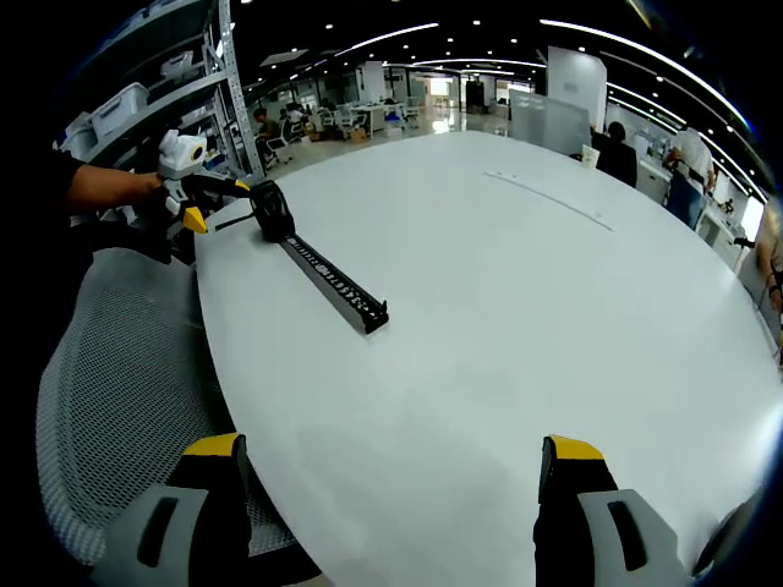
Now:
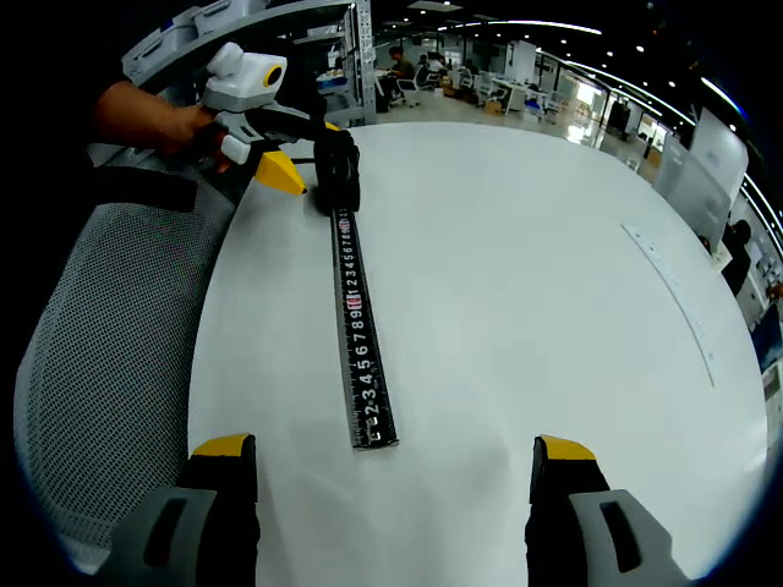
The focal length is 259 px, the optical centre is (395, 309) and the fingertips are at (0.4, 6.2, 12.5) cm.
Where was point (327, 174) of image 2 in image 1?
[263, 214]
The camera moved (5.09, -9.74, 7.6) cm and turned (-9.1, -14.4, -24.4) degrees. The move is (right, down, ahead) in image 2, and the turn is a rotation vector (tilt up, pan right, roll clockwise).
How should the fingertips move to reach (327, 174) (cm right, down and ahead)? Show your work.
Same point in image 1: (263, 214)
Lens distortion: too large to triangulate
Depth ≈ 25.0 cm
Right of the camera ≈ -7.5 cm
Down from the camera ≈ -14.9 cm
From the fingertips = (right, down, depth) − fingertips = (-7.5, -14.9, 25.0) − (0.4, 6.2, 12.5) = (-7.9, -21.1, 12.5) cm
Between the fingers? no
